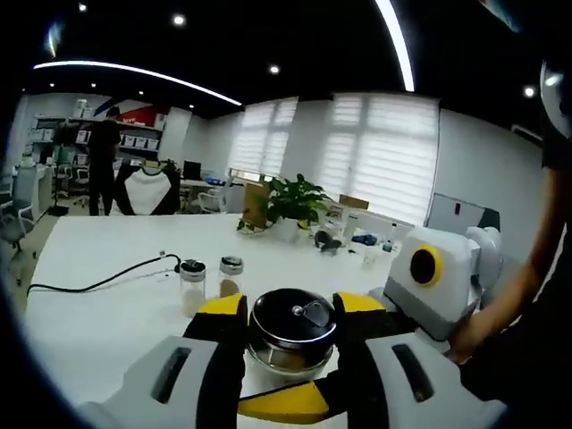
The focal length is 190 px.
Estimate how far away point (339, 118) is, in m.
2.613
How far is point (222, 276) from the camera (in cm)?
38.1
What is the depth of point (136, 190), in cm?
83.6
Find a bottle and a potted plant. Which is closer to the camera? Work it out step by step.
Bottle: pixel (193, 270), depth ~ 31.3 cm
Potted plant: pixel (295, 201), depth ~ 94.2 cm
Depths: 31.3 < 94.2
Closer to the camera: bottle
